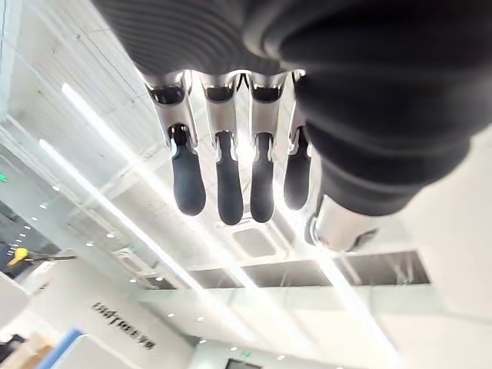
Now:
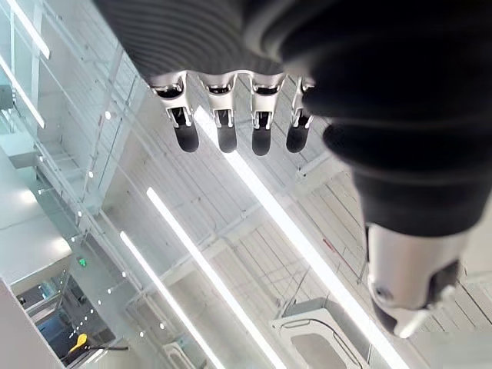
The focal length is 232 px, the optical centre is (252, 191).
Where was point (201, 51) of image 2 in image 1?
on the gripper
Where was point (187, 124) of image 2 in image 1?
moved
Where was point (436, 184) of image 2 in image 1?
on the gripper
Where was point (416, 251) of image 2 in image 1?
on the gripper
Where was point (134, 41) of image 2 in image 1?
on the gripper
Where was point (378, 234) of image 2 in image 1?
on the gripper
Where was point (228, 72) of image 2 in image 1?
on the gripper
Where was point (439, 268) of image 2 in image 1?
on the gripper
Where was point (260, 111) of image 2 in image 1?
moved
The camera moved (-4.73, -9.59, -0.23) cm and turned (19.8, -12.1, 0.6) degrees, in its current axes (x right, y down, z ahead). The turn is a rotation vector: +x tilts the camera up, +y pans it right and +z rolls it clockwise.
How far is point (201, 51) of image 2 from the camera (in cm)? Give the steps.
Match in image 1: it moves with the camera, so can't triangulate
Estimated depth ≈ 6.8 cm
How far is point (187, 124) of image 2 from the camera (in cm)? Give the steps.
Match in image 1: it moved, so can't triangulate
Estimated depth ≈ 14.4 cm
